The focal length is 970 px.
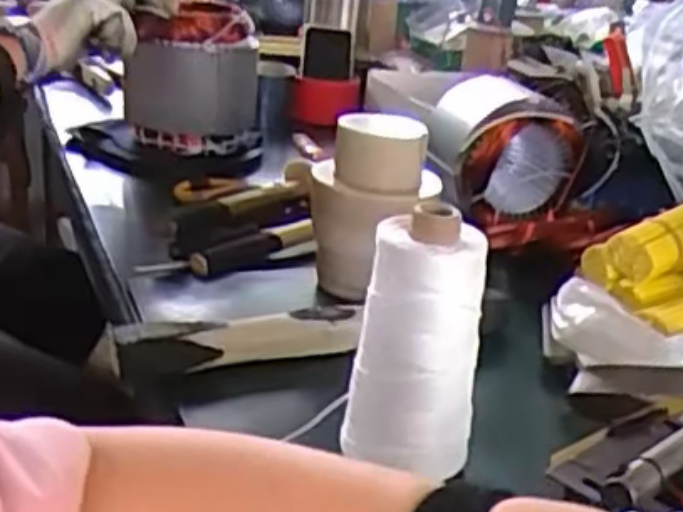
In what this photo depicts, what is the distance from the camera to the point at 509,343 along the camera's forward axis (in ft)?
2.686

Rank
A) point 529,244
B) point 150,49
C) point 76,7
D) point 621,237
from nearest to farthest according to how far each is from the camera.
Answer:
point 621,237 < point 529,244 < point 76,7 < point 150,49

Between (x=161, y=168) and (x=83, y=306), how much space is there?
0.207 m

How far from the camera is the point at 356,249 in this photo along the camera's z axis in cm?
84.9

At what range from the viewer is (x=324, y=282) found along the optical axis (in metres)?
0.899

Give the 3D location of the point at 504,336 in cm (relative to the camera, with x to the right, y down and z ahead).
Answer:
(14.0, 6.9, 82.1)

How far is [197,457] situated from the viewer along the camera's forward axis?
1.048 feet

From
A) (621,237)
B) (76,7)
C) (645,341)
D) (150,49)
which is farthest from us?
(150,49)

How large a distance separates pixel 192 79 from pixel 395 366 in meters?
0.749

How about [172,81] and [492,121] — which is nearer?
[492,121]

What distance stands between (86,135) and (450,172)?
49.2cm

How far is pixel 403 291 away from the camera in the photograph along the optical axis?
0.578 m

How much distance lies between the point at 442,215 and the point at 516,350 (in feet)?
0.883

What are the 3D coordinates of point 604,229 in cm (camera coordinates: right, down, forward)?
(25.3, -2.6, 91.0)

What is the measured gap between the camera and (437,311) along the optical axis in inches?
22.83

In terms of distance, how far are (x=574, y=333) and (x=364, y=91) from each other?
767mm

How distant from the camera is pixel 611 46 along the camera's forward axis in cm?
145.2

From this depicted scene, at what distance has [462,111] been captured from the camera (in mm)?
1143

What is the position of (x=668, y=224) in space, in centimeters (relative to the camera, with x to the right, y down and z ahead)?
(28.7, -2.8, 82.5)

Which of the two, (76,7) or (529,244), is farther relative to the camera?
(76,7)

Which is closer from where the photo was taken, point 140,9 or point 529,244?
point 529,244

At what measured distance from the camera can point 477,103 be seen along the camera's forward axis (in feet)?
3.696

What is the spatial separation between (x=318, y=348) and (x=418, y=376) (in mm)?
189
